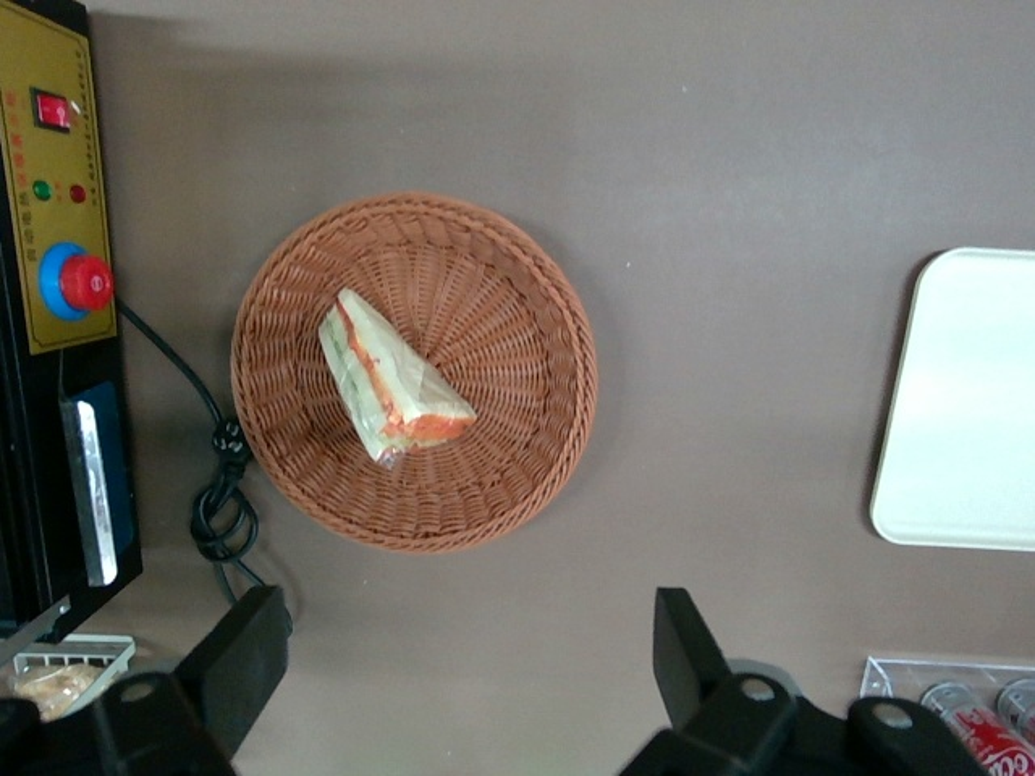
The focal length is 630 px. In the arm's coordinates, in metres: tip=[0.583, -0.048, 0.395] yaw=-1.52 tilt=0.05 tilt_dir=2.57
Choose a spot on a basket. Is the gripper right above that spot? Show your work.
Basket: at (458, 278)
Spot straight below the gripper: (518, 364)
Gap right in the image ≈ -0.048 m
Gap up in the image ≈ 0.073 m
Image right, in the arm's axes = (cos(yaw), sin(yaw)) = (cos(-1.52), sin(-1.52)) = (0.051, -0.999)
Image up, in the arm's axes = (-sin(yaw), cos(yaw)) = (0.999, 0.051)
Move = gap right × image right + gap up × image up = -0.048 × (0.051, -0.999) + 0.073 × (0.999, 0.051) = (0.070, 0.052) m
New position = tip + move = (0.583, -0.048) + (0.070, 0.052) = (0.653, 0.004) m
Length of the move = √(0.070² + 0.052²) = 0.087 m
Lined up (within 0.02 m)? 0.087 ≥ 0.02, so no
